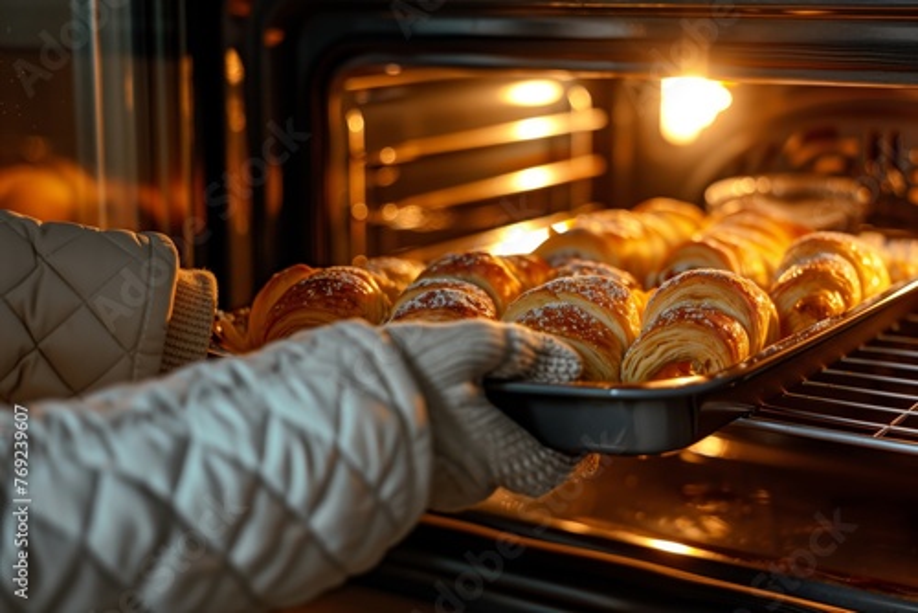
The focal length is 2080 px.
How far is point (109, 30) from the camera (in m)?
1.70
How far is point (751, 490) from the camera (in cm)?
176.1
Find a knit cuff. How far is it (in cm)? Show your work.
Location: (190, 320)
Endpoints: (177, 367), (202, 270)
Apparent span = sqrt((202 - 177)^2 + (367 - 270)^2) = 100 px
Real span ≈ 7.0 cm
Depth = focal length * real span / apparent span = 2080 * 7.0 / 100 = 145.6 cm
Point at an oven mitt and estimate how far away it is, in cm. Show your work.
Location: (470, 412)
Endpoints: (463, 322), (503, 487)
Apparent span = sqrt((503 - 463)^2 + (487 - 322)^2) = 170 px
Real span ≈ 10.6 cm
Depth = focal length * real span / apparent span = 2080 * 10.6 / 170 = 129.7 cm
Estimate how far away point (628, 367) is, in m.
1.53
